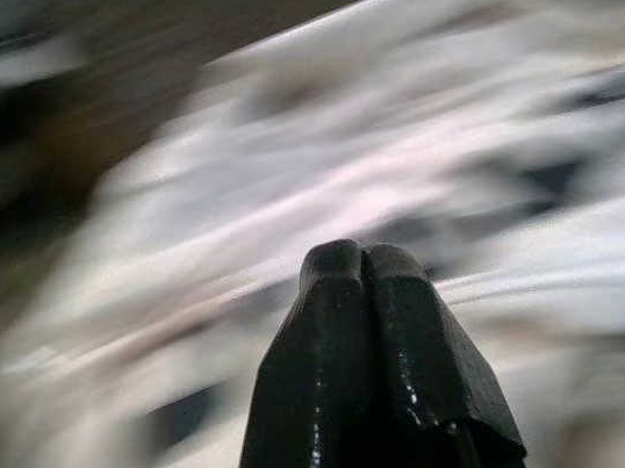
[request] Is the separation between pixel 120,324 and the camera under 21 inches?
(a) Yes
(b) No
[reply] (a) Yes
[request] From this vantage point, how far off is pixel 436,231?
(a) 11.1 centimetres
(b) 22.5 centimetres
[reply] (b) 22.5 centimetres
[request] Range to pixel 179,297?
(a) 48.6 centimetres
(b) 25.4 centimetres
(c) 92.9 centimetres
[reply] (b) 25.4 centimetres
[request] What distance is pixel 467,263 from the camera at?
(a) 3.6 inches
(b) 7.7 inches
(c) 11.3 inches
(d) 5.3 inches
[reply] (b) 7.7 inches
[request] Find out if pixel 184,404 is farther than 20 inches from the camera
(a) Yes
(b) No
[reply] (b) No
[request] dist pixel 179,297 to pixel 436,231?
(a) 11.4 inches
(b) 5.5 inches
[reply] (b) 5.5 inches
